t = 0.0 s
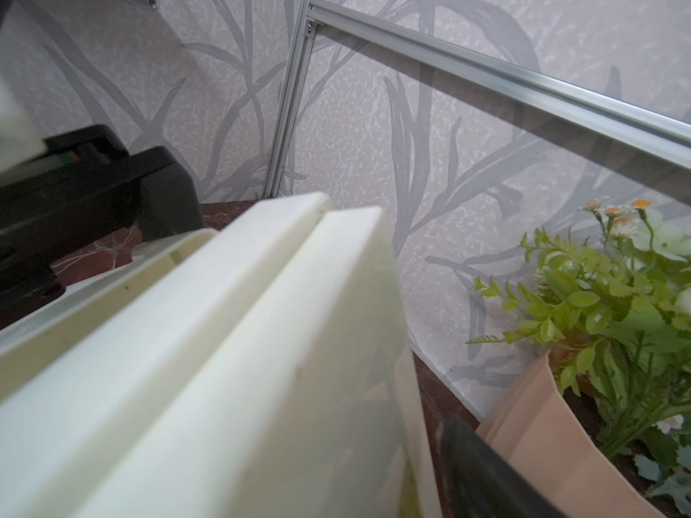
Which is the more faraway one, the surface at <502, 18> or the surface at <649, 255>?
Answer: surface at <502, 18>
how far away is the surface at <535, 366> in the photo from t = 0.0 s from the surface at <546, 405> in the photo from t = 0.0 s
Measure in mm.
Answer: 47
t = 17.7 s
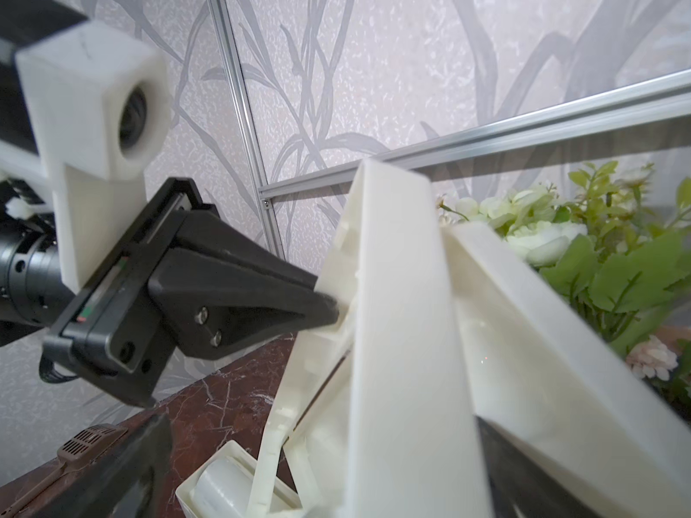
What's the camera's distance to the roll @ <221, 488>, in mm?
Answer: 346
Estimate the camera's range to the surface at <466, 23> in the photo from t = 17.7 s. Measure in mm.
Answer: 357
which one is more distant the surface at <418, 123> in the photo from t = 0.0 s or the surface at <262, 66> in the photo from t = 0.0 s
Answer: surface at <262, 66> in the photo from t = 0.0 s
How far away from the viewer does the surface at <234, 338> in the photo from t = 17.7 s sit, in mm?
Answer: 146
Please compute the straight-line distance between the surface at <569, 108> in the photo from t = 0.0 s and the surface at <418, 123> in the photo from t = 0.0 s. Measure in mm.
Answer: 207
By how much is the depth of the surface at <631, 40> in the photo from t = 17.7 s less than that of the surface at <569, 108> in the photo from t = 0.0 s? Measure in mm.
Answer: 70
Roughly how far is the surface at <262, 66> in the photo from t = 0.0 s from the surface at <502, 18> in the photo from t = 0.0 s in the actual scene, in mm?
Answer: 438
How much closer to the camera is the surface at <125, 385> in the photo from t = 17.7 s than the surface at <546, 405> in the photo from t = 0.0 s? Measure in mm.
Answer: 186
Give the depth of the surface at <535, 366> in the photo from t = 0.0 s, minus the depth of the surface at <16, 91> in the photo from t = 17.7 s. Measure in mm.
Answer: 279
